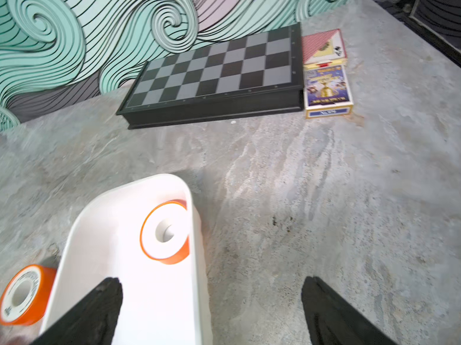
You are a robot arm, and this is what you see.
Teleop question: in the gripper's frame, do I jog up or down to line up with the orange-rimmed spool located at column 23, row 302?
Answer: down
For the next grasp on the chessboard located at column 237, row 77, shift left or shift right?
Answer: right
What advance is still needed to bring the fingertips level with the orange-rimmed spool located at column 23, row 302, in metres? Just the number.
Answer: 0.103
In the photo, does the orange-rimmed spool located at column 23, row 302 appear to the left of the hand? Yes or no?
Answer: yes
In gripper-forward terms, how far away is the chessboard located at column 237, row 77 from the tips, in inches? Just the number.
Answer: 12.4
